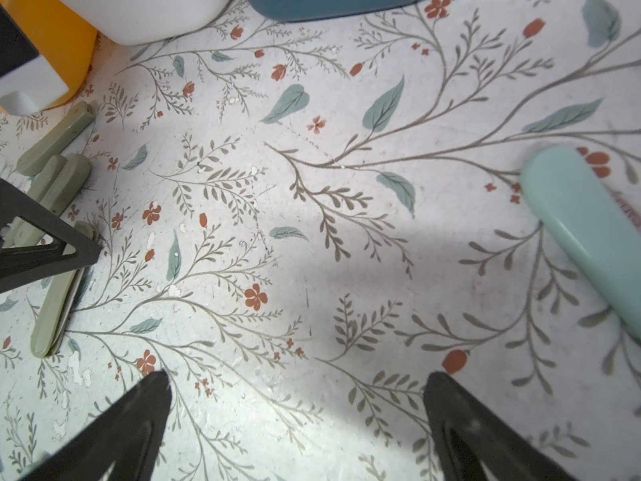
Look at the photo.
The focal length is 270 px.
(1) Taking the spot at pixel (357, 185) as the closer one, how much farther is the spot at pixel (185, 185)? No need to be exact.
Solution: approx. 3 centimetres
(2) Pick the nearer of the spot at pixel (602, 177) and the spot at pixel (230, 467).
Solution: the spot at pixel (602, 177)
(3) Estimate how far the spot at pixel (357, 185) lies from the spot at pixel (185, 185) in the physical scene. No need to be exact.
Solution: approx. 12 centimetres
